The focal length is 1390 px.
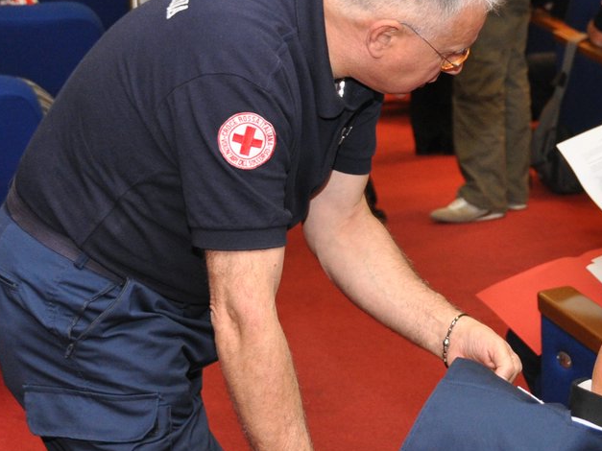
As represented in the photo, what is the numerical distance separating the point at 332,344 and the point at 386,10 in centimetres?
221

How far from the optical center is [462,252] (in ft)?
14.6

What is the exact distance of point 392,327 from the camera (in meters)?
2.14

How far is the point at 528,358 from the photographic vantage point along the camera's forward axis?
2837 mm

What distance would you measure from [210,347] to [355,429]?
141 cm

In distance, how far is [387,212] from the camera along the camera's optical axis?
483cm

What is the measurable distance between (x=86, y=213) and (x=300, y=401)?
0.37 metres

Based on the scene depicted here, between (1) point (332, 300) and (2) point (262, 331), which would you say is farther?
(1) point (332, 300)

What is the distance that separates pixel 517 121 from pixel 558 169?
0.96 feet

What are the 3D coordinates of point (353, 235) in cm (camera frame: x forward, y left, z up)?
(211, -8, -2)

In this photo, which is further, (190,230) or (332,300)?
(332,300)

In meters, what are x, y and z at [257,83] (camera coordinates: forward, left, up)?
(1.71, 0.05, 0.17)

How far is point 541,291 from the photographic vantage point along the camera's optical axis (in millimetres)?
2529

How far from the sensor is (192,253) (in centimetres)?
186

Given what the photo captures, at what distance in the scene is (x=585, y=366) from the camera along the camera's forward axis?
7.81ft

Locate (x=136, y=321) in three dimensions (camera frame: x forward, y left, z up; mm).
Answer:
(1884, 216, -128)

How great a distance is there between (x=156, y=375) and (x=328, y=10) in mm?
539

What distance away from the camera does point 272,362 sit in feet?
5.73

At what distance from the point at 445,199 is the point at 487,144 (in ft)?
1.33

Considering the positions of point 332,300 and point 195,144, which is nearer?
point 195,144

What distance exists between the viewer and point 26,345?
191cm
